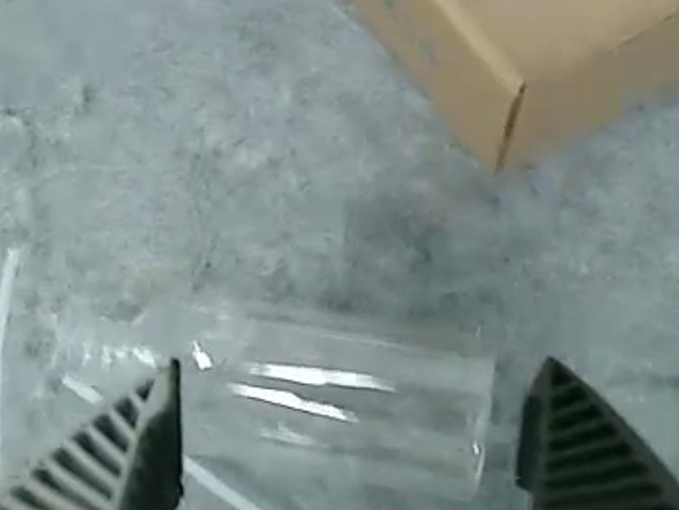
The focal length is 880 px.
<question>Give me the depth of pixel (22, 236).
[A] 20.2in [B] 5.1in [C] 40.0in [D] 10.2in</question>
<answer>D</answer>
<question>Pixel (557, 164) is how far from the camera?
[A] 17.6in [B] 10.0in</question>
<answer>B</answer>
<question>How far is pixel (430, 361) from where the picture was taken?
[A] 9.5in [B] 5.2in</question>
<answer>A</answer>
